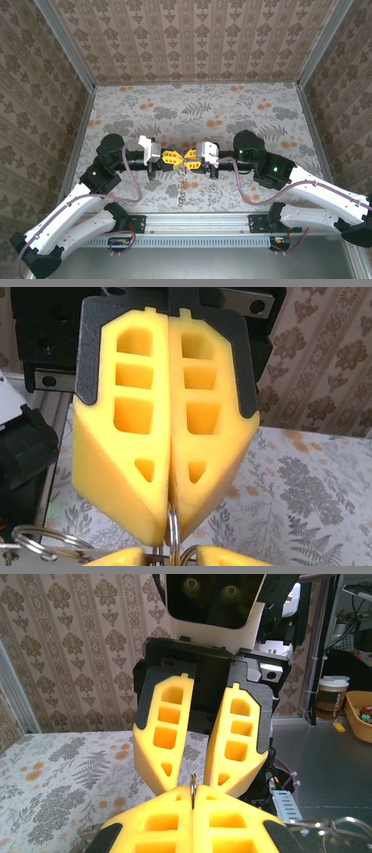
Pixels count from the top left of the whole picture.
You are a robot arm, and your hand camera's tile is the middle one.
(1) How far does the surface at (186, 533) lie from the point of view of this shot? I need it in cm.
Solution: I'd say 9.1 centimetres.
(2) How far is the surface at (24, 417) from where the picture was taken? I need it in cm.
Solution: Around 39.1 centimetres.
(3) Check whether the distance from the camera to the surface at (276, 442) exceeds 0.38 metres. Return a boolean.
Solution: True
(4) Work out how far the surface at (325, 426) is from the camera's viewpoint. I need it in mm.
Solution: 884 millimetres or so.
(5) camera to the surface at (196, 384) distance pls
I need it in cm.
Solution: Roughly 10.7 centimetres.
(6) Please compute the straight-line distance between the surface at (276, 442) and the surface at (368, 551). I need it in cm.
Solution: Estimated: 24.8 centimetres.
